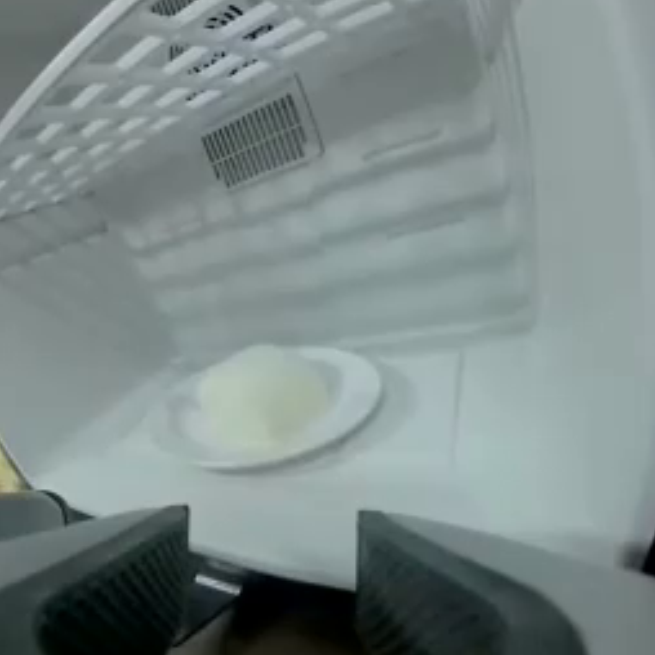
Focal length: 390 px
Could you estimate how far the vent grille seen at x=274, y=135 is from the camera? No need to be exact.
That's 28 centimetres.
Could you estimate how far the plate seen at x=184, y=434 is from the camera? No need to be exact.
That's 26 centimetres.
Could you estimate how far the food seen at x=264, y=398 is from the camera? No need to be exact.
That's 23 centimetres.
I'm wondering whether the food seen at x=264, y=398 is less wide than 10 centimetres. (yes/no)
Yes
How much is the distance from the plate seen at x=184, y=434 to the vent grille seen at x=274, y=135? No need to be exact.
It's about 23 centimetres.
